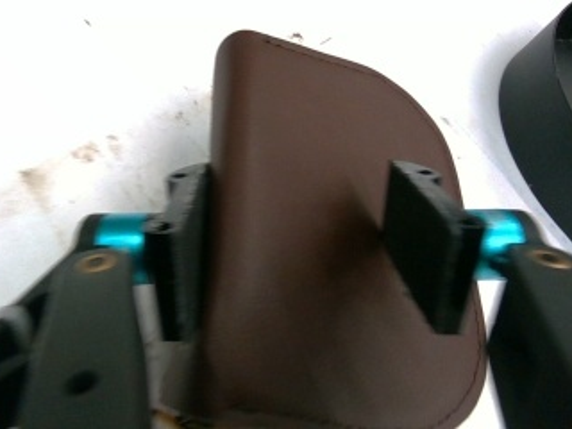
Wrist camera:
Query: I need to know which is nearer the camera, point (361, 58) or point (188, 263).
Result: point (188, 263)
Query: Could you estimate how far the case at (310, 161) is from the camera? No need to be exact. Write numbers in words.
Result: ninety-seven millimetres
Query: Could you estimate how far point (8, 329) is from the camera? No need to be exact. Write numbers in words.
Result: fifty-nine millimetres
Query: Tell me which of point (390, 338) and point (42, 83) is more distant from the lens.
Result: point (42, 83)
